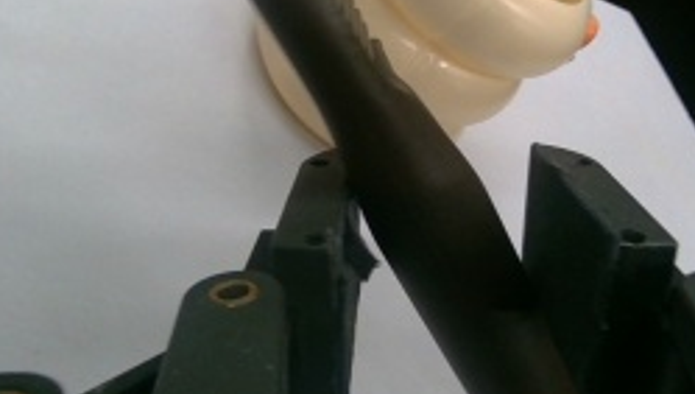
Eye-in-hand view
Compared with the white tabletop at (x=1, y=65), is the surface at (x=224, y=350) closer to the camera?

yes

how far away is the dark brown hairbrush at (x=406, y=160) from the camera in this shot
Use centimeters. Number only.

9.4

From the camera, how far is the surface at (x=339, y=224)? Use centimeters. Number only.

8.7

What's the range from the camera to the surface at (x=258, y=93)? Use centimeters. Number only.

24.0

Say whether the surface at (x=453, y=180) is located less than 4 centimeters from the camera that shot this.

no

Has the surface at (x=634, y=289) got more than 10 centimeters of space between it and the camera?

no

